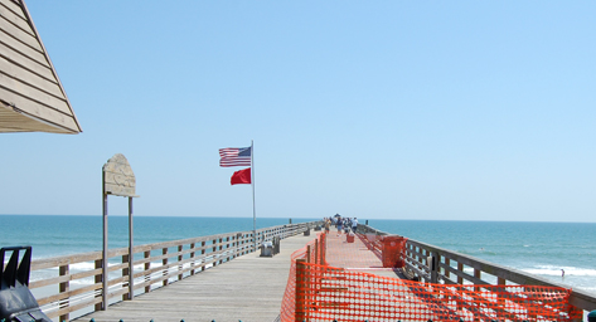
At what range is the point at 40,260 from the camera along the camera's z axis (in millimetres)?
6887

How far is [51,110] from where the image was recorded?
18.2 feet

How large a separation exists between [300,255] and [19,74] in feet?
17.1

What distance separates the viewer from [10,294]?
14.7ft

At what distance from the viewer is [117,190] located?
362 inches

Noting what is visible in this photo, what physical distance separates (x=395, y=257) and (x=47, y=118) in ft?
43.3

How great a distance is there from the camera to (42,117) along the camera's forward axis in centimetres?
535

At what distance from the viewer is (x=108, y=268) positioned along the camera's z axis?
959 cm

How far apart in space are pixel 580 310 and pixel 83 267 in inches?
1754

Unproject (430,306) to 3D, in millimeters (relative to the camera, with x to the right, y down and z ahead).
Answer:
(1796, 1975, 7338)

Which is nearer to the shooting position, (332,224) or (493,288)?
(493,288)

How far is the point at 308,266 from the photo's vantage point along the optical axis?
6.19m

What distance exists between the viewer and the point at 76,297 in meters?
8.31

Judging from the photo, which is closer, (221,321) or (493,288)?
(493,288)

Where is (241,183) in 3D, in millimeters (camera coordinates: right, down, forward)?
(-2530, 998, 24650)

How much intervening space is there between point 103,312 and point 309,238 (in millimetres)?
26650

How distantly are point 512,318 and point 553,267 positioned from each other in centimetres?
5144

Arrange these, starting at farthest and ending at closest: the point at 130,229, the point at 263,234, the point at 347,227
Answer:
1. the point at 347,227
2. the point at 263,234
3. the point at 130,229

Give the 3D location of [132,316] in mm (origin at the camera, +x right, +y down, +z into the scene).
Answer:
(-2648, 2503, 8810)

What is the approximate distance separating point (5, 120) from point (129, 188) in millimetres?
4481

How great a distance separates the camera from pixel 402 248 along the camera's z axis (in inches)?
655

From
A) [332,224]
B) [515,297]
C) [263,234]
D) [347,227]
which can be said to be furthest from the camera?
[332,224]

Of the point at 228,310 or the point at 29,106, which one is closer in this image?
the point at 29,106
